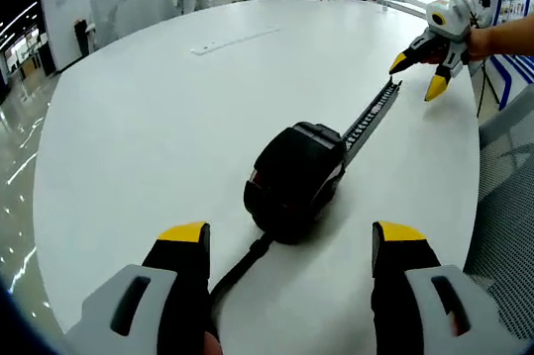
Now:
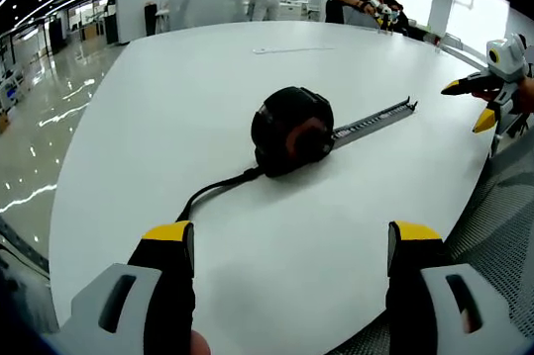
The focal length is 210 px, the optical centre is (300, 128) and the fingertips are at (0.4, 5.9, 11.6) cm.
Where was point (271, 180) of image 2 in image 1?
[287, 247]
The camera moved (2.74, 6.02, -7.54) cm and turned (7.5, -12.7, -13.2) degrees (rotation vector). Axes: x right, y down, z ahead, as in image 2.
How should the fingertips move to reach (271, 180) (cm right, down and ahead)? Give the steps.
Match in image 1: (287, 247)
Lens distortion: too large to triangulate
Depth by eye: about 21.9 cm
Right of the camera: about -3.1 cm
Down from the camera: about 5.6 cm
From the fingertips = (right, down, depth) - fingertips = (-3.1, 5.6, 21.9) - (0.4, 5.9, 11.6) = (-3.5, -0.3, 10.3) cm
Between the fingers? no
